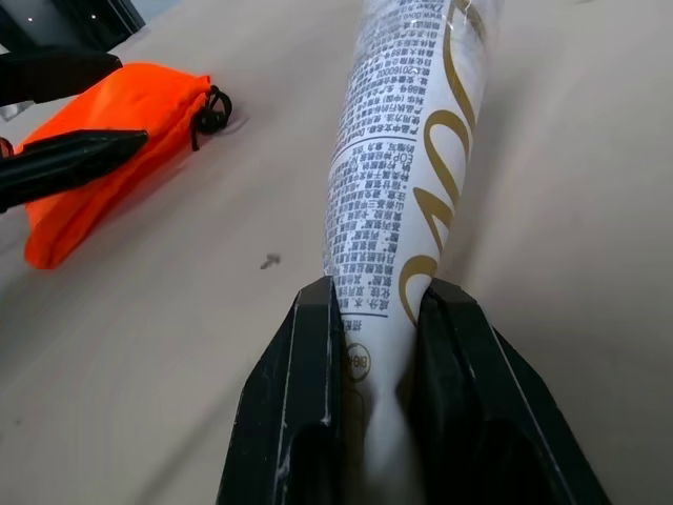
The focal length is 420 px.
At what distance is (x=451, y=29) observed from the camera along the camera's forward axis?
95 millimetres

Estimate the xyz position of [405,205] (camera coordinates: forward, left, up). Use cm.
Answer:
(7.9, -1.4, 0.9)

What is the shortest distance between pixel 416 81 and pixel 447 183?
2.4 cm

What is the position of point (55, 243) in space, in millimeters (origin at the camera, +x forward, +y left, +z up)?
(219, 148, 6)

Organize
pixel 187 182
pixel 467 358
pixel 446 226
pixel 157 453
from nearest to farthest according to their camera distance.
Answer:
pixel 467 358 < pixel 446 226 < pixel 157 453 < pixel 187 182

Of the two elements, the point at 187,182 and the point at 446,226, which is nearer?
the point at 446,226

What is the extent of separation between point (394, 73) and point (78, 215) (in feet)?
0.66

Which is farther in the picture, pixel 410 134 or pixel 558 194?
pixel 558 194

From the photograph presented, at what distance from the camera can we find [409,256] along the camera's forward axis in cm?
7.6

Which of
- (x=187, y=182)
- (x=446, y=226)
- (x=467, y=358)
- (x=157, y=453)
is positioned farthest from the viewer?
(x=187, y=182)

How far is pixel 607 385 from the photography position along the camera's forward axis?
8.4 centimetres

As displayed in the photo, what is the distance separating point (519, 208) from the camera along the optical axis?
0.399 feet

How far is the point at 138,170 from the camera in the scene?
0.782ft

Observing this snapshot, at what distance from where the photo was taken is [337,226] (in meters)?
0.08

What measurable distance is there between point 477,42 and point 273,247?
3.67 inches

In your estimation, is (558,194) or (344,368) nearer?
(344,368)

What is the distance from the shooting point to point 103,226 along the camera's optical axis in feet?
0.76

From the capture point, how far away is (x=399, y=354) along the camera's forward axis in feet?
0.23

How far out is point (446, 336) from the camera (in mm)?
69

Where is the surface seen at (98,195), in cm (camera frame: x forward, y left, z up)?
(22.6, 12.9, 3.2)

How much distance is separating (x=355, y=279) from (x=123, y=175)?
0.667 ft

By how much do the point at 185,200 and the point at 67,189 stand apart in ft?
0.18

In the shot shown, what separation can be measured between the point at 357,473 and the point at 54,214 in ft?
0.71
